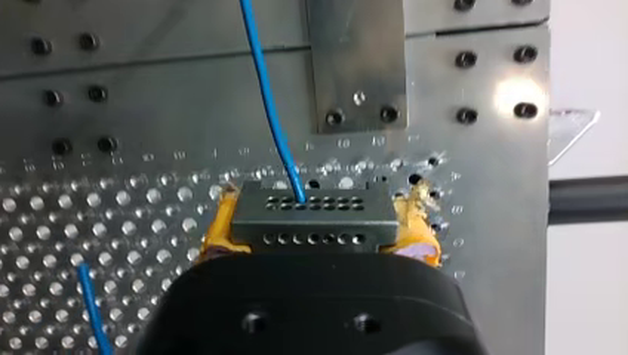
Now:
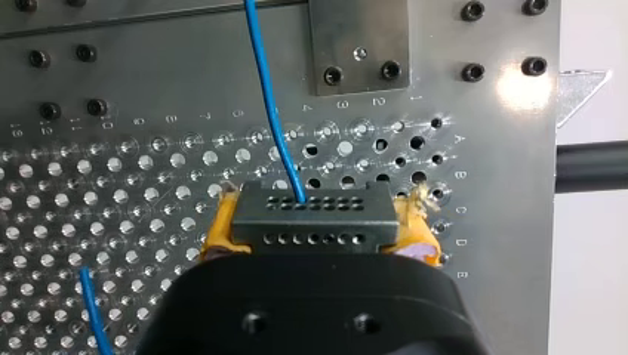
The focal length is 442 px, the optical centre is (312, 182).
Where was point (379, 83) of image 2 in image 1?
[379, 124]
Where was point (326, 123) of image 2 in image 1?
[328, 159]
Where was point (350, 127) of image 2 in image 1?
[351, 164]
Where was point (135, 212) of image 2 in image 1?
[142, 243]
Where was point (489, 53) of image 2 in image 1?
[482, 98]
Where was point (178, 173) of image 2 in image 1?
[185, 207]
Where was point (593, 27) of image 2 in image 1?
[582, 70]
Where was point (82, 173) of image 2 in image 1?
[91, 206]
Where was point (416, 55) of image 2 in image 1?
[414, 98]
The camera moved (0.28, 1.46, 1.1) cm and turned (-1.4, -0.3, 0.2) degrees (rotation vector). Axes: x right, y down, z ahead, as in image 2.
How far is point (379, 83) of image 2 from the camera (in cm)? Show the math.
In image 1: (379, 124)
Lens distortion: small
Without the rotation = (379, 124) rotated by (1.4, 0.3, -0.2) degrees = (381, 113)
Disparity in y = 113 - 83 = 30 px
Pixels from centre = 113 - 182 = -69 px
Depth = (focal length * move down - pixels from centre * move ahead) / disparity = (442 * 1.46 - (-69) * 1.1) / 30 = (645.32 - (-75.9)) / 30 = 721.22 / 30 = 24.0 cm
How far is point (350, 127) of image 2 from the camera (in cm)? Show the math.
In image 1: (351, 164)
Lens distortion: small
Without the rotation = (351, 164) rotated by (1.4, 0.3, -0.2) degrees = (353, 153)
Disparity in y = 153 - 127 = 26 px
Pixels from centre = 153 - 182 = -29 px
Depth = (focal length * move down - pixels from centre * move ahead) / disparity = (442 * 1.46 - (-29) * 1.1) / 26 = (645.32 - (-31.9)) / 26 = 677.22 / 26 = 26.0 cm
